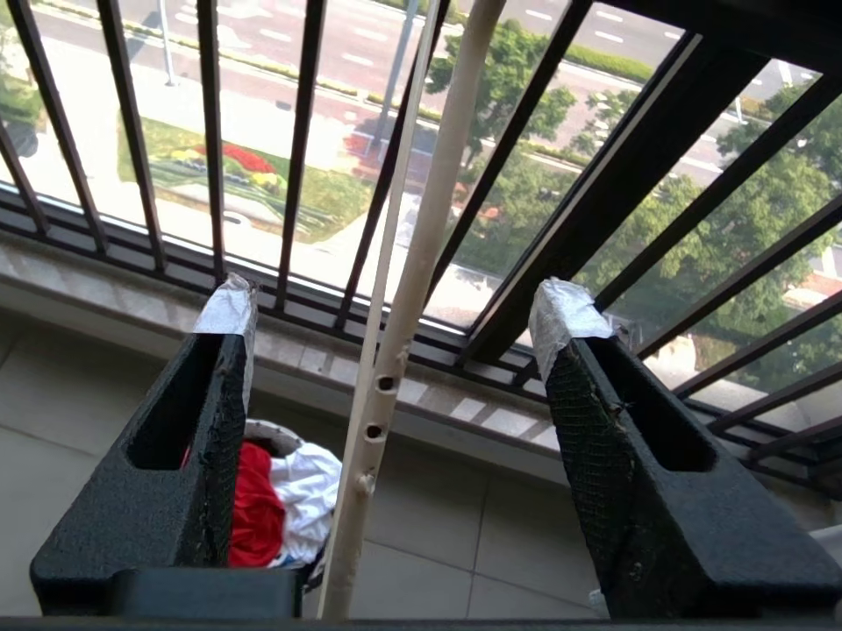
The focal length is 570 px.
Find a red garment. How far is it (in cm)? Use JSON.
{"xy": [260, 511], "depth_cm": 91.2}
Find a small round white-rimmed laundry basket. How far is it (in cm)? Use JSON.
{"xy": [267, 435], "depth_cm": 101.4}
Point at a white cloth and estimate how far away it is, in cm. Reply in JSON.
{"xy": [302, 471], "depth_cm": 96.2}
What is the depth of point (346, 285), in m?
1.098
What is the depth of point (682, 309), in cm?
88.1
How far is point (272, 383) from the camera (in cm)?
123.6
